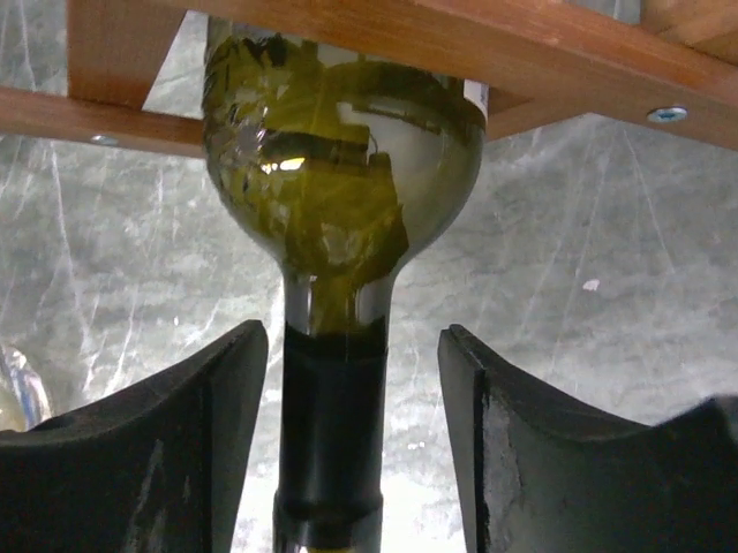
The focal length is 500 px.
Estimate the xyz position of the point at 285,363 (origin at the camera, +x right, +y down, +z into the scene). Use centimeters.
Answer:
(-2.1, 2.2, 12.6)

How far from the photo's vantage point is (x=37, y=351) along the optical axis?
26.7 cm

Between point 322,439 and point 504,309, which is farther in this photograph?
point 504,309

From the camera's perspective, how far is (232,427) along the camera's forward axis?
115 mm

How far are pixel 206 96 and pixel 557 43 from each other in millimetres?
79

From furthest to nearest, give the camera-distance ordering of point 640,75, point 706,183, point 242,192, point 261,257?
point 261,257
point 706,183
point 242,192
point 640,75

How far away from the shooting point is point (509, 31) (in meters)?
0.076

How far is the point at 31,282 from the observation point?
26.9 centimetres

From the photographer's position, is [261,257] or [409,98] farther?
[261,257]

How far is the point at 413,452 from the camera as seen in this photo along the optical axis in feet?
0.677

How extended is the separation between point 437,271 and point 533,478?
145 mm

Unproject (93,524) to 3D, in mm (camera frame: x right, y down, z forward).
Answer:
(-34, 30, 61)

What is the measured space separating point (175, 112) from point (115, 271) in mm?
85

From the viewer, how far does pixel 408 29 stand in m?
0.075

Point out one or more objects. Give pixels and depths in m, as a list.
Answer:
- green wine bottle (340,196): 0.107 m

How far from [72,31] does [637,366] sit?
0.198 metres

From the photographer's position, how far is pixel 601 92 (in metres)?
0.096

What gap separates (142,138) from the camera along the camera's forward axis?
14.9 centimetres
